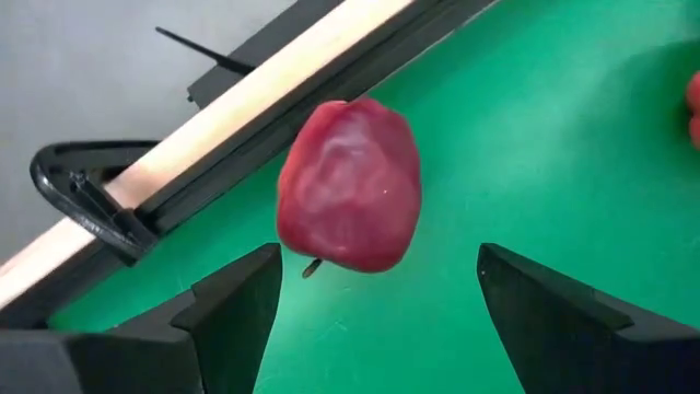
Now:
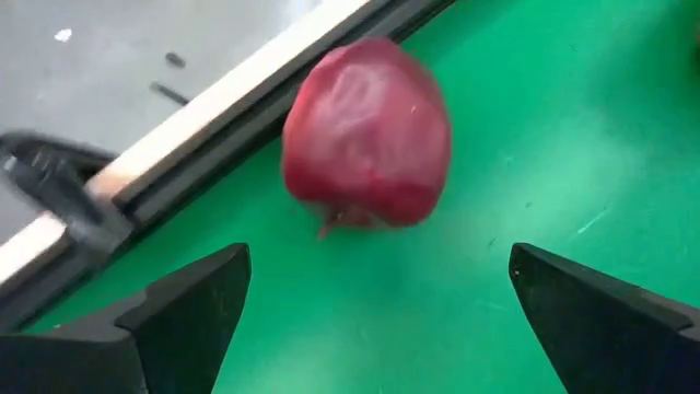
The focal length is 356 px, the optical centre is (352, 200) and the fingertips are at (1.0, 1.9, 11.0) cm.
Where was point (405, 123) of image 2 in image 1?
[376, 203]
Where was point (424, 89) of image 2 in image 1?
[398, 163]
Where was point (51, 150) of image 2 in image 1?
[77, 156]
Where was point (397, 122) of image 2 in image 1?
[369, 202]
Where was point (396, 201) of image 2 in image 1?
[365, 261]
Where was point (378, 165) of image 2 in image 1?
[351, 239]
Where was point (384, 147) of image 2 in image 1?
[356, 224]
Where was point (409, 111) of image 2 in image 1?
[381, 192]
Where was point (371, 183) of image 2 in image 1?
[345, 250]
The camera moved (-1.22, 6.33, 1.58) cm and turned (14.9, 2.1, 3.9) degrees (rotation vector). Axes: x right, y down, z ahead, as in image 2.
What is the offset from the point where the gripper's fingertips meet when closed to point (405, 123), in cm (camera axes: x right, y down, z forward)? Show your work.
Same point in image 1: (376, 203)
Lens distortion: small
Without the rotation = (376, 203) rotated by (-14.9, -2.1, -3.9) degrees = (367, 297)
Shift in y = 297 - 123 = 174 px
Pixels from centre = 297 - 200 = 97 px
Depth = (focal length * move down - pixels from centre * move ahead) / shift = (356 * 6.33 - 97 * 1.58) / 174 = (2253.48 - 153.26) / 174 = 2100.22 / 174 = 12.1 cm
Right of the camera = (x - centre x) * depth / focal length = (405 - 352) * 12.1 / 356 = 1.8 cm
Down from the camera = (y - centre y) * depth / focal length = (123 - 200) * 12.1 / 356 = -2.6 cm
Offset = (right, down, depth) - fingertips = (1.8, -2.6, 12.1) - (1.0, 1.9, 11.0) = (0.8, -4.5, 1.1) cm
Between the fingers? no
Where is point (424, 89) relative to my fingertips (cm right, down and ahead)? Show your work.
Same point in image 1: (398, 163)
Lens distortion: small
Without the rotation = (398, 163) rotated by (-14.9, -2.1, -3.9) degrees = (386, 253)
Shift in y = 253 - 89 = 164 px
Pixels from centre = 253 - 200 = 53 px
Depth = (focal length * move down - pixels from centre * move ahead) / shift = (356 * 6.33 - 53 * 1.58) / 164 = (2253.48 - 83.74) / 164 = 2169.74 / 164 = 13.2 cm
Right of the camera = (x - centre x) * depth / focal length = (424 - 352) * 13.2 / 356 = 2.7 cm
Down from the camera = (y - centre y) * depth / focal length = (89 - 200) * 13.2 / 356 = -4.1 cm
Offset = (right, down, depth) - fingertips = (2.7, -4.1, 13.2) - (1.0, 1.9, 11.0) = (1.7, -6.0, 2.2) cm
Between the fingers? no
